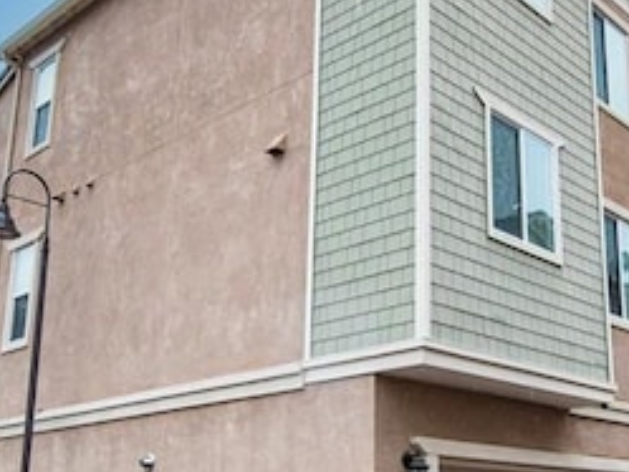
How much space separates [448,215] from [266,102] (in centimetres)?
323

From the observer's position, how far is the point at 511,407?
931 cm

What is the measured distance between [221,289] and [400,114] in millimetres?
3187

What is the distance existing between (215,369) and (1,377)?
566 cm

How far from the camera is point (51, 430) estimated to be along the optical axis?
1279 cm

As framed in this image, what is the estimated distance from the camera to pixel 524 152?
977 centimetres

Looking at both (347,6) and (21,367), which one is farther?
(21,367)

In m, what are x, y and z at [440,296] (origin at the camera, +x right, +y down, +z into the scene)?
(1.19, 0.57, 8.06)

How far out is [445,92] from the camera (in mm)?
8878

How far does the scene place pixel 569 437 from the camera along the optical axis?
9.95 metres

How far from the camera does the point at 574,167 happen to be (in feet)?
34.5

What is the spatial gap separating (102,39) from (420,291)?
8.51 metres

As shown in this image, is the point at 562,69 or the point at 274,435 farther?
the point at 562,69

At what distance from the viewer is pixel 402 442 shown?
8.13 metres

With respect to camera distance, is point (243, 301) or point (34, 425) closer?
point (243, 301)

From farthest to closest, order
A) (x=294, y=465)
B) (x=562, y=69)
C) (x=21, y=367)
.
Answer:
(x=21, y=367)
(x=562, y=69)
(x=294, y=465)

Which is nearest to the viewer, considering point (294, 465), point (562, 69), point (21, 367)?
point (294, 465)

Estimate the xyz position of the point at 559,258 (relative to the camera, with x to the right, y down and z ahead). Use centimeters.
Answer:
(283, 26, 972)

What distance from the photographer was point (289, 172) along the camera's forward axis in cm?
999

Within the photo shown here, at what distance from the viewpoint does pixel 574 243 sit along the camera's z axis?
10.1m

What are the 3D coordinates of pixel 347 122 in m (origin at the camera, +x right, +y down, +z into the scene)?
(0.38, -1.20, 9.40)

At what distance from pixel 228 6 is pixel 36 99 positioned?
5.42m

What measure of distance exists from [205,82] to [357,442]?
5739 mm
